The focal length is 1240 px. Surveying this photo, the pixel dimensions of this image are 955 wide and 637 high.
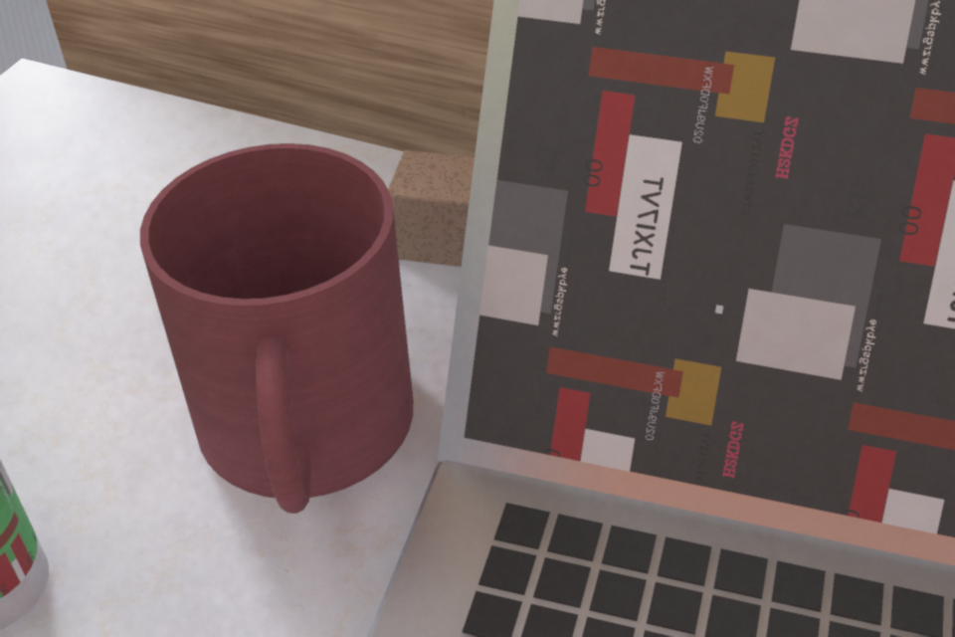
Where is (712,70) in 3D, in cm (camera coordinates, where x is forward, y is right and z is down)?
(40.5, 7.7, -8.1)

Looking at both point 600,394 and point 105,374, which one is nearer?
point 600,394

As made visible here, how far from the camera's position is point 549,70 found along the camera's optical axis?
419 mm

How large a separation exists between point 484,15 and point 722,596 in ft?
1.008

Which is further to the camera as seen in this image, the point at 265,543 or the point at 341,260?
the point at 341,260

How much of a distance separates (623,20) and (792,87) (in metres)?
0.059

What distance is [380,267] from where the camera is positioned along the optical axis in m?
0.413

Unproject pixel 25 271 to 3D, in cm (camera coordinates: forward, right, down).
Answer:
(55.8, -20.4, -2.1)

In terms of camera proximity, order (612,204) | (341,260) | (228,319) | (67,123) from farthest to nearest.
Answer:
(67,123) → (341,260) → (612,204) → (228,319)

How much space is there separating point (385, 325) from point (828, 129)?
0.530 feet

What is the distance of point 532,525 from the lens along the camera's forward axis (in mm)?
432

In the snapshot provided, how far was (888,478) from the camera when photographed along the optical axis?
0.415 meters

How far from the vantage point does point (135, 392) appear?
0.501 meters

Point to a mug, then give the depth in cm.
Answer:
(314, 333), 40.5 cm

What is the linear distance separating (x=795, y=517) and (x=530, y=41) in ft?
0.611

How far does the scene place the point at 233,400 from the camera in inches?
16.74

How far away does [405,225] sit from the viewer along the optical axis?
538 millimetres

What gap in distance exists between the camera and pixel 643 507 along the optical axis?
0.437 meters
